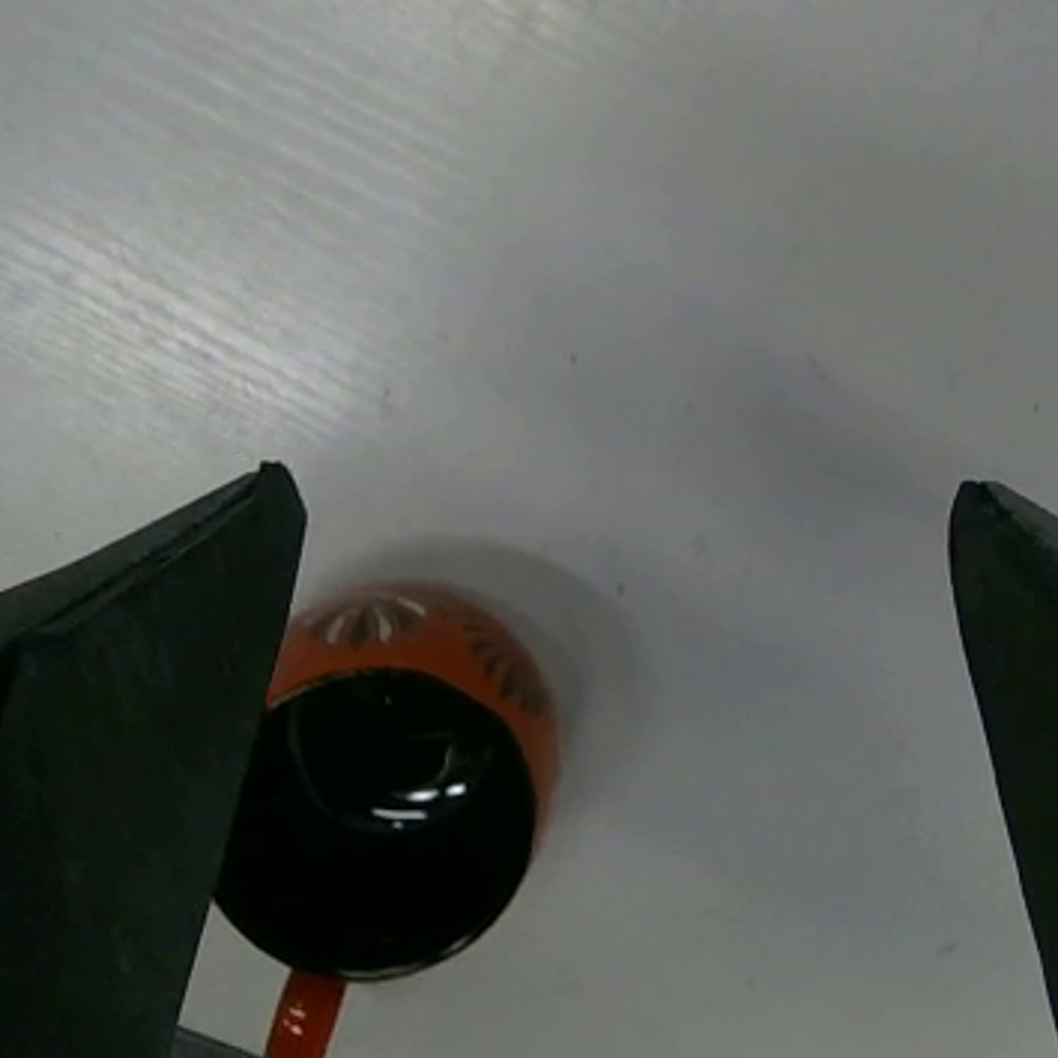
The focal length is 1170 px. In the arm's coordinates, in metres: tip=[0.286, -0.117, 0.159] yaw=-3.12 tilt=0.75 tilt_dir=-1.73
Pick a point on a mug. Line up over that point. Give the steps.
Mug: at (404, 769)
Spot straight below the gripper: (555, 347)
Gap right in the image ≈ -0.039 m
Gap up in the image ≈ -0.106 m
Image right, in the arm's axes = (cos(yaw), sin(yaw)) = (cos(-3.12), sin(-3.12)) = (-1.000, -0.022)
Image up, in the arm's axes = (-sin(yaw), cos(yaw)) = (0.022, -1.000)
Move = gap right * image right + gap up * image up = -0.039 * (-1.000, -0.022) + (-0.106) * (0.022, -1.000) = (0.037, 0.107) m
Goal = tip + move = (0.286, -0.117) + (0.037, 0.107) = (0.323, -0.010) m
Length of the move = sqrt(0.037^2 + 0.107^2) = 0.113 m
Lined up before moving (within 0.02 m)? 0.113 >= 0.02, so no
